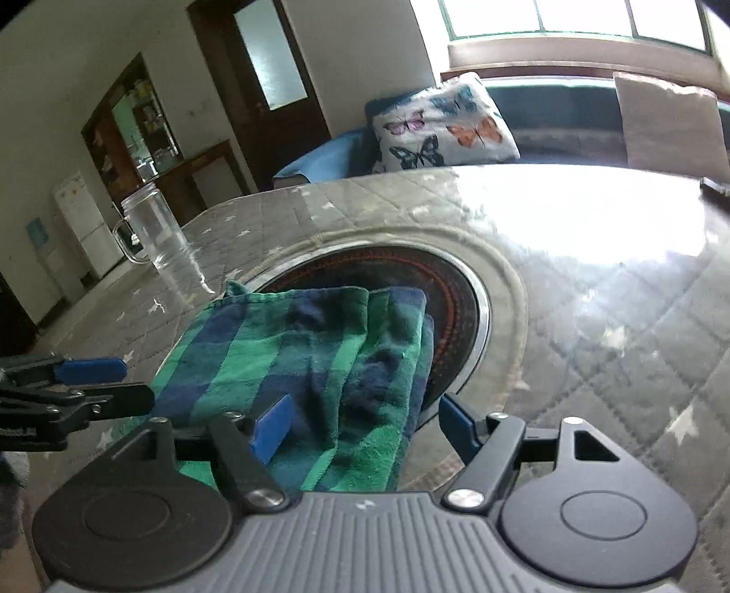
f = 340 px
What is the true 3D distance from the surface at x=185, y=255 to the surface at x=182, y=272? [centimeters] approx 7.8 cm
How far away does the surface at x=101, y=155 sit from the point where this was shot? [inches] 135.2 in, roughly.
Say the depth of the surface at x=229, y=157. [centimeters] That's 258.8 cm.
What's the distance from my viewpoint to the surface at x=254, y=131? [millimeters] Close to 2527 mm.
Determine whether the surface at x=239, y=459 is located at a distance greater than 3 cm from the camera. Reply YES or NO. YES
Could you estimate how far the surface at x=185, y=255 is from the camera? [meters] Close to 0.535 m.
